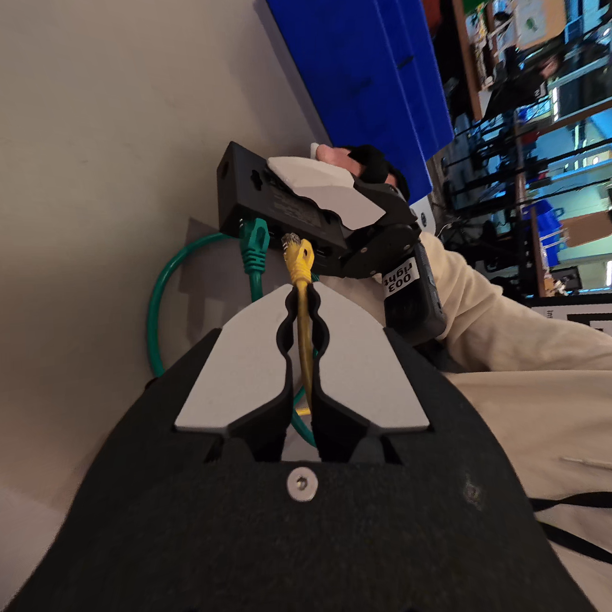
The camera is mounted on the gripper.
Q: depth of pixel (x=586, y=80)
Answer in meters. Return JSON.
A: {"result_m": 4.501}
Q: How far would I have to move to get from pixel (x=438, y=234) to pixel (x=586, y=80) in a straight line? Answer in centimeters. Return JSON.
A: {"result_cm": 486.4}
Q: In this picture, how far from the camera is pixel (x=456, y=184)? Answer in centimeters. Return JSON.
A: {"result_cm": 389.0}
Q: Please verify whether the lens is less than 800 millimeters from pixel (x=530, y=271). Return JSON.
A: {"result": false}
